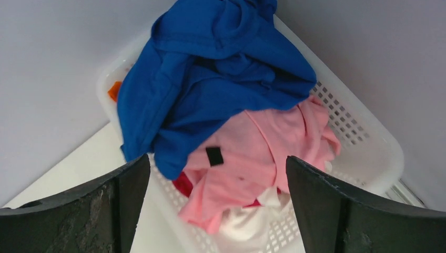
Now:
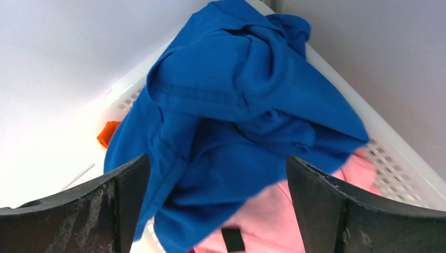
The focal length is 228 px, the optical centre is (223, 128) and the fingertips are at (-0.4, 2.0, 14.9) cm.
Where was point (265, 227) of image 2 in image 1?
[239, 145]
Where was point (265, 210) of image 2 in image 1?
[239, 133]
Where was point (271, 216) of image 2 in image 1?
[243, 138]
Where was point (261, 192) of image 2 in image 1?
[236, 119]
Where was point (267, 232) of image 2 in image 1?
[240, 148]
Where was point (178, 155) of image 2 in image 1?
[173, 83]
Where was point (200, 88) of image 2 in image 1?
[189, 33]
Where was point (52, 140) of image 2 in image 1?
[69, 97]
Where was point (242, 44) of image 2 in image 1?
[218, 5]
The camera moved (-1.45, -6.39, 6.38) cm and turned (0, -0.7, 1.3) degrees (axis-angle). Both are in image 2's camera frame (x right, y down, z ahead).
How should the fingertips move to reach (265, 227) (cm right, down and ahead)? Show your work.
Match in image 1: (239, 145)
Lens distortion: small
Corrected for the turn = (239, 145) rotated by (0, 0.7, -1.3) degrees = (242, 145)
Disparity in y = 145 - 227 = -82 px
Pixels from centre = 145 - 128 = 17 px
Depth = (focal length * move down - pixels from centre * move ahead) / disparity = (228 * (-6.39) - 17 * 6.38) / (-82) = (-1456.92 - 108.46) / (-82) = -1565.38 / (-82) = 19.1 cm
Right of the camera = (x - centre x) * depth / focal length = (265 - 223) * 19.1 / 228 = 3.5 cm
Down from the camera = (y - centre y) * depth / focal length = (227 - 128) * 19.1 / 228 = 8.3 cm
From the fingertips = (right, down, depth) - fingertips = (3.5, 8.3, 19.1) - (-0.4, 2.0, 14.9) = (3.9, 6.3, 4.2) cm
Between the fingers? no
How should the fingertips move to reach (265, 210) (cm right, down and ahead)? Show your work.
Match in image 1: (239, 133)
Lens distortion: small
Corrected for the turn = (239, 133) rotated by (0, 0.7, -1.3) degrees = (242, 133)
Disparity in y = 133 - 210 = -77 px
Pixels from centre = 133 - 128 = 5 px
Depth = (focal length * move down - pixels from centre * move ahead) / disparity = (228 * (-6.39) - 5 * 6.38) / (-77) = (-1456.92 - 31.9) / (-77) = -1488.82 / (-77) = 19.3 cm
Right of the camera = (x - centre x) * depth / focal length = (265 - 223) * 19.3 / 228 = 3.6 cm
Down from the camera = (y - centre y) * depth / focal length = (210 - 128) * 19.3 / 228 = 6.9 cm
From the fingertips = (right, down, depth) - fingertips = (3.6, 6.9, 19.3) - (-0.4, 2.0, 14.9) = (4.0, 4.9, 4.4) cm
Between the fingers? no
